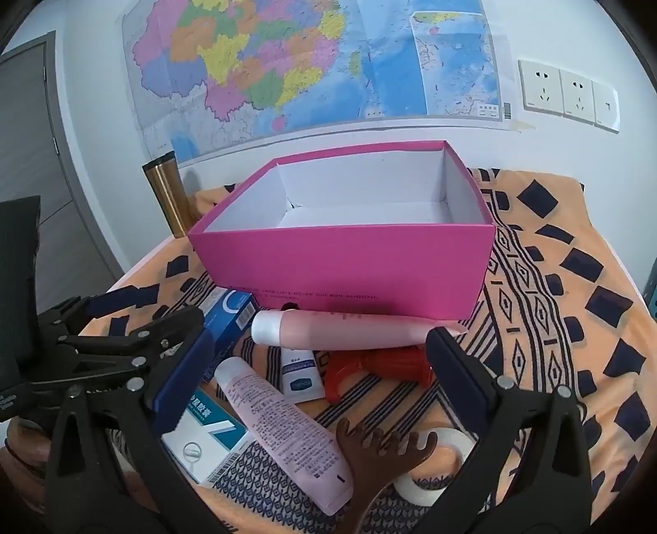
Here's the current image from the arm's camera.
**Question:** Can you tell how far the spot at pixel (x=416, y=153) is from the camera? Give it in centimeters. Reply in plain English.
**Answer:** The spot at pixel (x=416, y=153) sits 34.1 cm from the camera.

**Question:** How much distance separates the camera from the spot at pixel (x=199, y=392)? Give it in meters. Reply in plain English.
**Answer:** The range from the camera to the spot at pixel (x=199, y=392) is 0.181 m.

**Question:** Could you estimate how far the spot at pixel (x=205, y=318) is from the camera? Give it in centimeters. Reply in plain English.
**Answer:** The spot at pixel (x=205, y=318) is at a depth of 25.0 cm.

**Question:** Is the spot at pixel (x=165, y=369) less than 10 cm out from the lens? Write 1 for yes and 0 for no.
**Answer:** 1

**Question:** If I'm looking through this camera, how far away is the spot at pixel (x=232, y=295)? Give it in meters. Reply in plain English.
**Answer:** In camera coordinates, the spot at pixel (x=232, y=295) has a depth of 0.273 m.

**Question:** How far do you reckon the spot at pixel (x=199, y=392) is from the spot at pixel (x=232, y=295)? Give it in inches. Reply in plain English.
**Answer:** The straight-line distance between the spot at pixel (x=199, y=392) and the spot at pixel (x=232, y=295) is 4.7 in.

